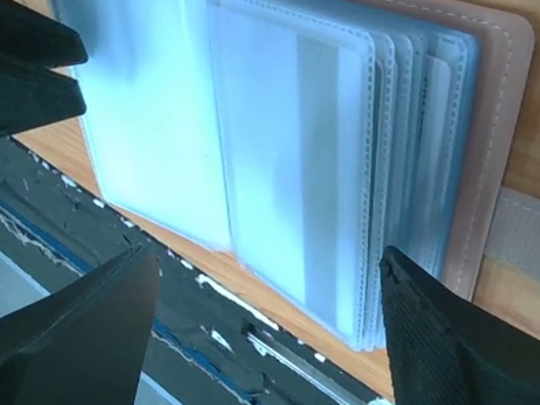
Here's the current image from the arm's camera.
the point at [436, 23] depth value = 0.12 m
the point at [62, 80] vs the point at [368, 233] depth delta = 0.02 m
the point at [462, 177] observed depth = 0.14 m
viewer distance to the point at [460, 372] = 0.08 m
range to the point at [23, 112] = 0.17 m
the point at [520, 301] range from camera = 0.15 m
